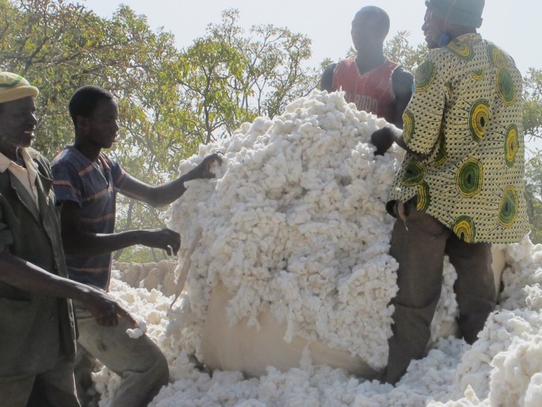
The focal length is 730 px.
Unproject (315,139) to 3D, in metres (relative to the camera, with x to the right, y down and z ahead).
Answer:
(0.21, -0.31, 3.54)

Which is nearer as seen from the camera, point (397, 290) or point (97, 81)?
point (397, 290)

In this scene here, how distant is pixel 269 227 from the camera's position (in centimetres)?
341

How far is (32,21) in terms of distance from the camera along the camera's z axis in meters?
8.66

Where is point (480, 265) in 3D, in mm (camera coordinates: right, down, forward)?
(950, 279, 3336)

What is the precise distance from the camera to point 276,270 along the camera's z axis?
3416 millimetres

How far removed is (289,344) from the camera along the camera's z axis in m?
3.31

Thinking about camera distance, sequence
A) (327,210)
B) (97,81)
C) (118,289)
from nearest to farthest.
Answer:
1. (327,210)
2. (118,289)
3. (97,81)

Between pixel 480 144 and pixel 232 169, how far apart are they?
1.17m

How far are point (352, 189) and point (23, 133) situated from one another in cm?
148

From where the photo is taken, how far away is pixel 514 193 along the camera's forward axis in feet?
10.8

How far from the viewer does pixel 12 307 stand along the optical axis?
2.81 meters

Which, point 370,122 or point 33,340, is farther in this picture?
point 370,122

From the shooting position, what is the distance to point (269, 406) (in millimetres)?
3162

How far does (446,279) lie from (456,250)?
0.14 m

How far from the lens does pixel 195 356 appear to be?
368 centimetres

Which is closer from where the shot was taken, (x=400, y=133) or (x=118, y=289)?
(x=400, y=133)

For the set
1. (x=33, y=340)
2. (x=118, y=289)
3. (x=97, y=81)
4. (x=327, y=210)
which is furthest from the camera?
(x=97, y=81)

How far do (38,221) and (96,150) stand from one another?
0.82 meters

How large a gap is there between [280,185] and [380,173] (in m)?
0.47

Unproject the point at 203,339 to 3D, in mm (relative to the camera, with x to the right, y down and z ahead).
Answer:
(-327, 661, 3582)

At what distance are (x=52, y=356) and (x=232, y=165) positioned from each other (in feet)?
4.08

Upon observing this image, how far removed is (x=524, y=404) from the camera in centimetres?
222
